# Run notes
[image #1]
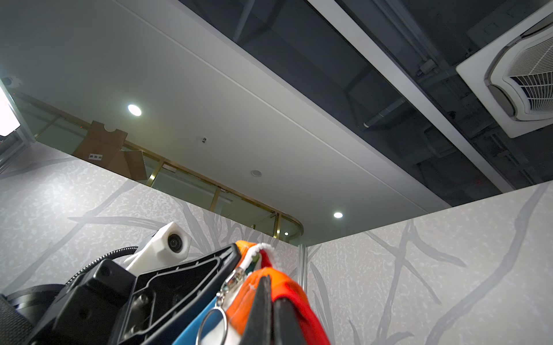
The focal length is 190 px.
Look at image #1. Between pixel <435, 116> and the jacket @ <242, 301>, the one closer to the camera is the jacket @ <242, 301>.
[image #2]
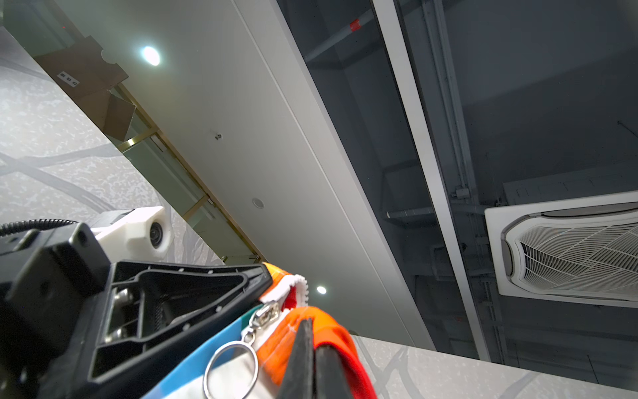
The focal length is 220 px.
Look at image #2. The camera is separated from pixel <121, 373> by 0.09 meters.
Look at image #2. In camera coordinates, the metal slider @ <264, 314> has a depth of 0.12 meters.
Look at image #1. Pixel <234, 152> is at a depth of 2.17 meters.
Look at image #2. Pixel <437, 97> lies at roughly 1.56 meters from the camera.
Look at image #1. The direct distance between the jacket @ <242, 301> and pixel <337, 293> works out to 0.73 meters.
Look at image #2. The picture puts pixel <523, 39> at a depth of 1.57 meters.
